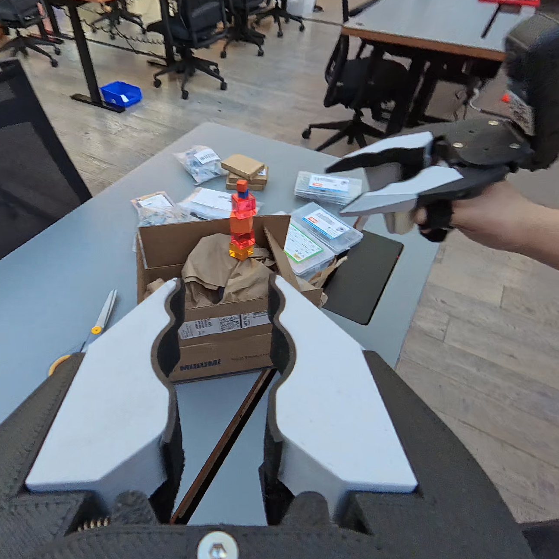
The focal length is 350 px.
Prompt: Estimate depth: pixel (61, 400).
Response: 7.1 centimetres.

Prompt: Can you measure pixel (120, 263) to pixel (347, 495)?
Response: 69.7 centimetres.

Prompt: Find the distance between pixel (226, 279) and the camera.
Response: 51.8 centimetres.

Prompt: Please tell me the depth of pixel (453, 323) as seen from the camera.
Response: 167.6 centimetres.

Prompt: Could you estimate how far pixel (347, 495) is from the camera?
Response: 6.2 centimetres.

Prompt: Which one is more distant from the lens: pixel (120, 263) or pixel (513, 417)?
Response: Pixel (513, 417).

